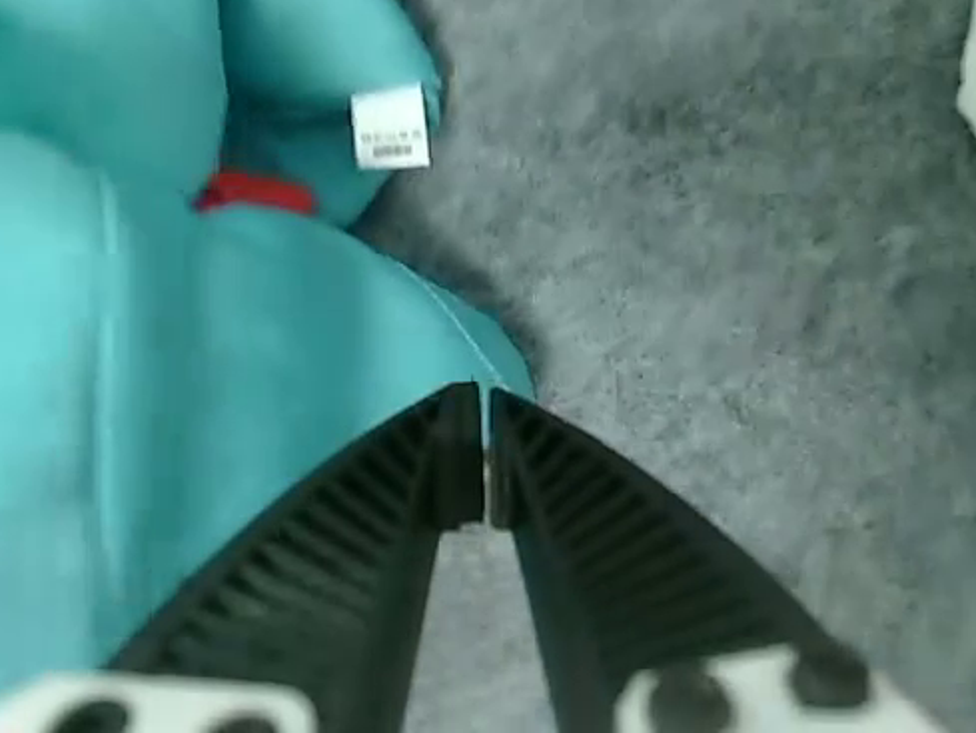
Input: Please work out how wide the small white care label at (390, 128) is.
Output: 0.013 meters
